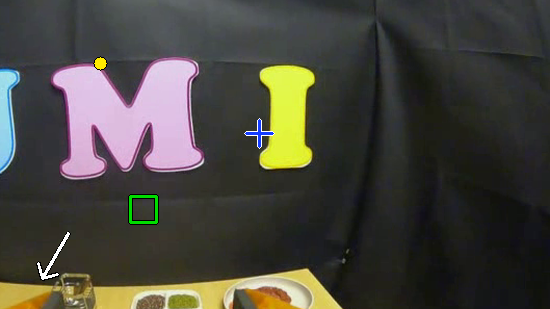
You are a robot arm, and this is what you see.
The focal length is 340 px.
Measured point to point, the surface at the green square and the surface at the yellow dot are 44.8 centimeters apart.
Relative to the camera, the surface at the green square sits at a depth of 82.2 centimeters.
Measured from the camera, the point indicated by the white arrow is 73.0 centimeters away.
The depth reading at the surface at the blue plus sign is 92.6 centimeters.
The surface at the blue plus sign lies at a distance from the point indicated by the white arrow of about 77.5 centimeters.
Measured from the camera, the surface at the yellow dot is 73.9 centimeters away.
